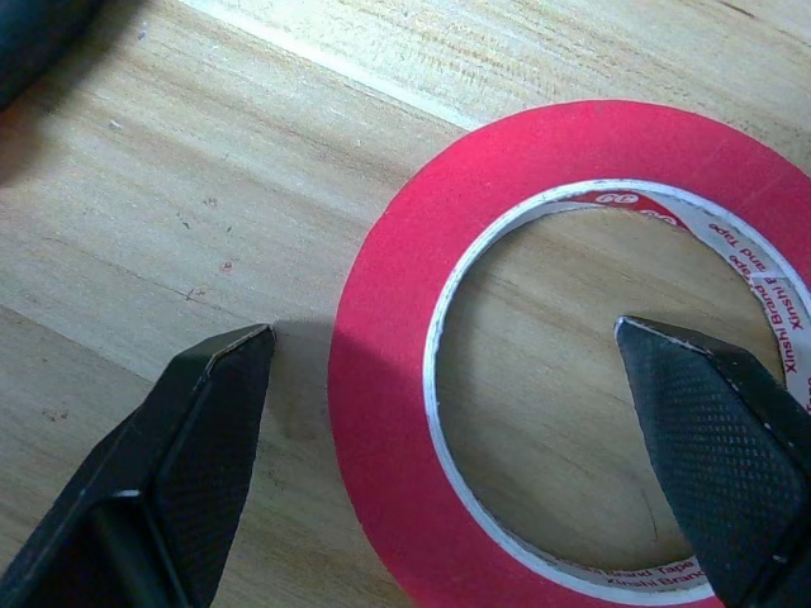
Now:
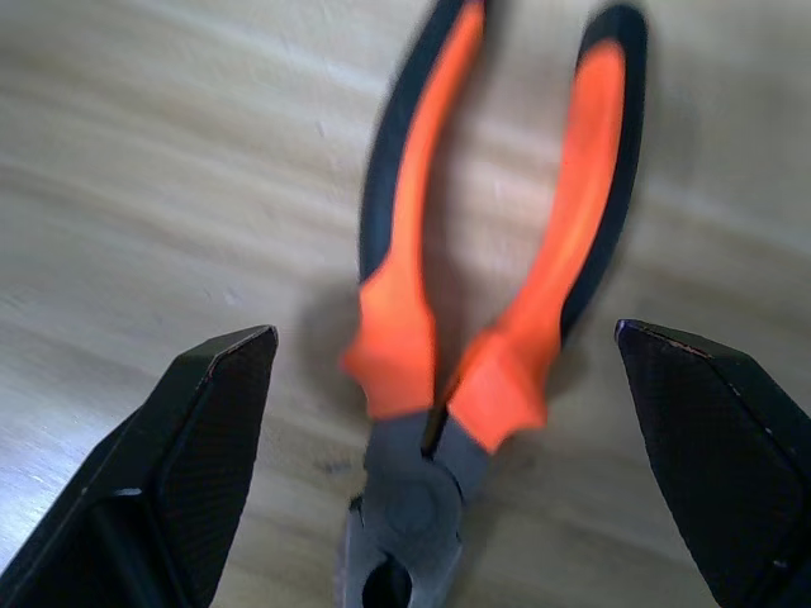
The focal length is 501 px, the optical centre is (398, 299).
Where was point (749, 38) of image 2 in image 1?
out of view
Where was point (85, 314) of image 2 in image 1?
out of view
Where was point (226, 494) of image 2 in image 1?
on the gripper
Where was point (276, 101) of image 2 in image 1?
out of view
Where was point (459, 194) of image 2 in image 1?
out of view
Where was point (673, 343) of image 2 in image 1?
on the gripper
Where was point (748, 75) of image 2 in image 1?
out of view
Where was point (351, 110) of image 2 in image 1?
out of view
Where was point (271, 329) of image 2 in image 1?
on the gripper
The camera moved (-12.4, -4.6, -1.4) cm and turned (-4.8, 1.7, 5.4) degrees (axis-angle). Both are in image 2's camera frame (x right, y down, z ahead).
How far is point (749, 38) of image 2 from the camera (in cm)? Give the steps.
In image 1: out of view, so can't triangulate
Depth ≈ 13.2 cm
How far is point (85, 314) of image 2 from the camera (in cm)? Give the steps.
In image 1: out of view, so can't triangulate
Depth ≈ 11.4 cm
